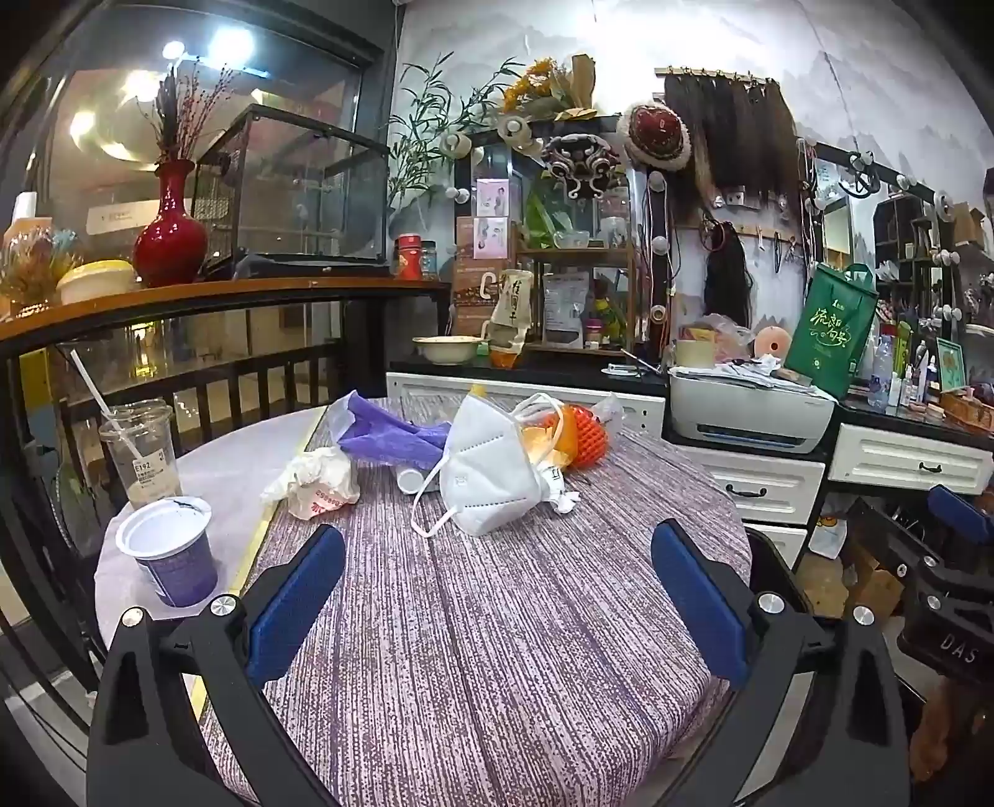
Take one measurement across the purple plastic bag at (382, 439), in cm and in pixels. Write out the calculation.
Physical size ≈ 5.0 cm
Endpoints: (374, 463), (391, 414)
Size in the image = √((391 - 374)² + (463 - 414)²) = 52 px
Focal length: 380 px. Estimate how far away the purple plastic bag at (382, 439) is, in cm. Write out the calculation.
Distance from the camera = focal length · physical size / size in the image = 380 · 5.0 / 52 = 36.5 cm
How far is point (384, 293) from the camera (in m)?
1.161
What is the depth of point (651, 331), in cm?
108.0
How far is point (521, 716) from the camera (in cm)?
15.2
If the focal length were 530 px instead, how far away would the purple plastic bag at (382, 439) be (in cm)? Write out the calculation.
Distance from the camera = focal length · physical size / size in the image = 530 · 5.0 / 52 = 51.0 cm
